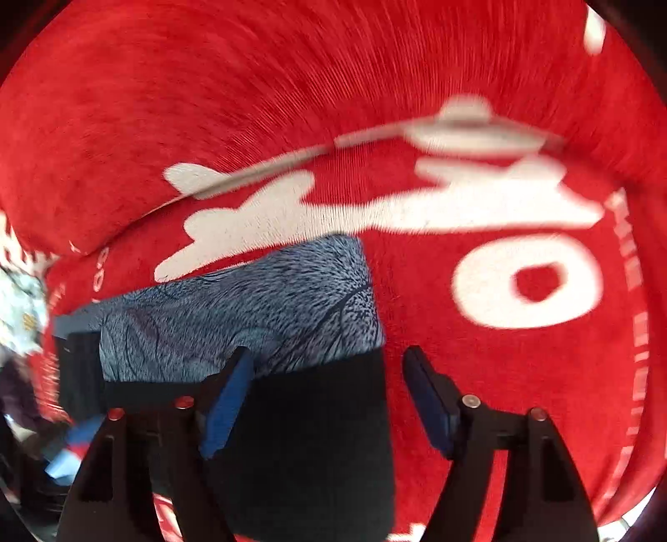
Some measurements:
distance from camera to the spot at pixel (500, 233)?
It's 13.5 centimeters away.
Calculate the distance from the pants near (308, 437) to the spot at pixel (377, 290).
That's roughly 9.5 centimeters.
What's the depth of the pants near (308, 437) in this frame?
Roughly 12.5 centimeters from the viewpoint.
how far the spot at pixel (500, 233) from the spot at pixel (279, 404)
They're about 17.1 centimeters apart.
